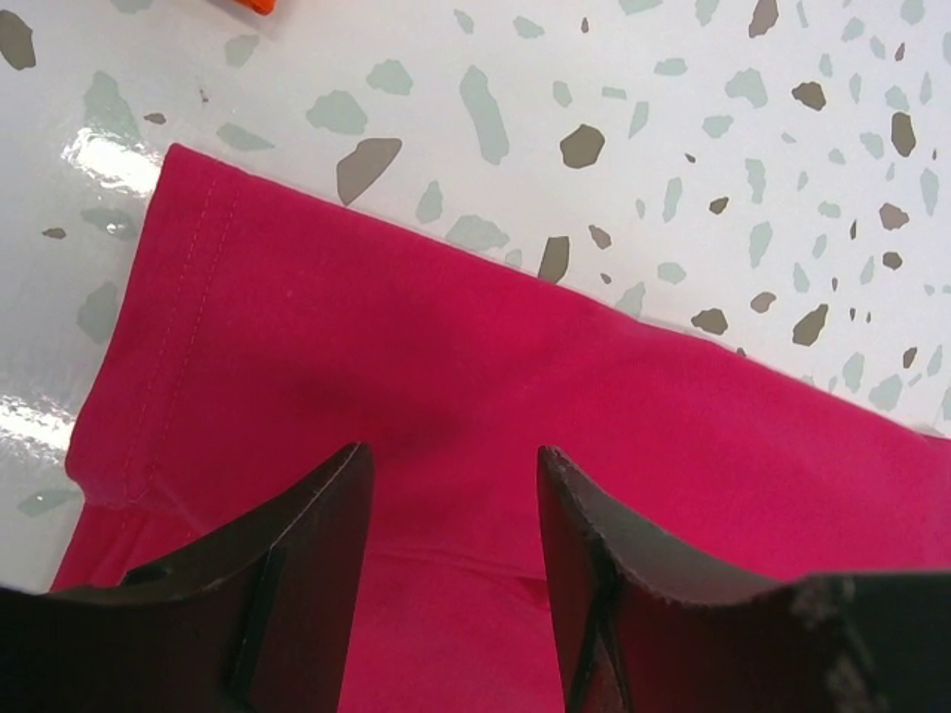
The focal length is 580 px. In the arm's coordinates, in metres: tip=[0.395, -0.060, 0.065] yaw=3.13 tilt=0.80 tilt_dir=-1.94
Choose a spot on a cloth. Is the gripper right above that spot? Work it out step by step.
Cloth: at (291, 327)
Going straight down, the gripper lands at: (409, 419)
Gap right in the picture ≈ -0.036 m
Gap up in the picture ≈ 0.032 m
Picture right, in the arm's axes = (cos(yaw), sin(yaw)) = (cos(3.13), sin(3.13)) = (-1.000, 0.012)
Picture up, in the arm's axes = (-sin(yaw), cos(yaw)) = (-0.012, -1.000)
Move = gap right × picture right + gap up × picture up = -0.036 × (-1.000, 0.012) + 0.032 × (-0.012, -1.000) = (0.036, -0.032) m
Target = tip + move = (0.395, -0.060) + (0.036, -0.032) = (0.431, -0.092) m
Distance to move = √(0.036² + (-0.032)²) = 0.048 m
Lined up (within 0.02 m)? 0.048 ≥ 0.02, so no
